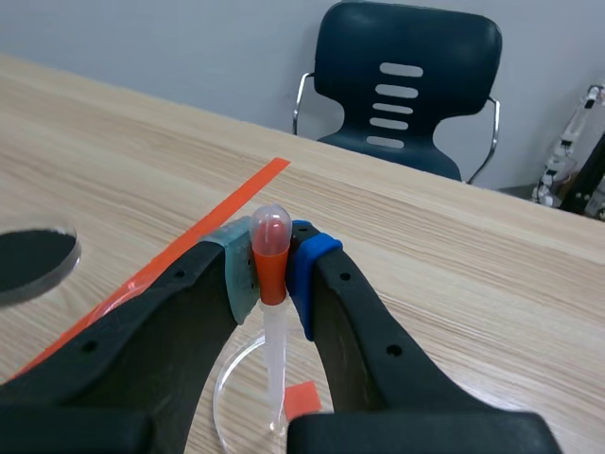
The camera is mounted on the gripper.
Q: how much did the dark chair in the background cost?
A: i can't tell what the chair cost from a photo.
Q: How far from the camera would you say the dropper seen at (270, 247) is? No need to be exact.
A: 9 cm
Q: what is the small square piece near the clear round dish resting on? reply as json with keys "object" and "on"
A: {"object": "small square piece", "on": "wooden table"}
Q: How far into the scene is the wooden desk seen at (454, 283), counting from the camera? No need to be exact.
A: 29 cm
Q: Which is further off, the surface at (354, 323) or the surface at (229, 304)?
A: the surface at (229, 304)
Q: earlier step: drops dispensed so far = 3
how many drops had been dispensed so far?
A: 3 drops
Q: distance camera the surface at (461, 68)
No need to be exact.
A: 89 cm
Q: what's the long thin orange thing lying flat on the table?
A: it looks like a strip of orange tape.
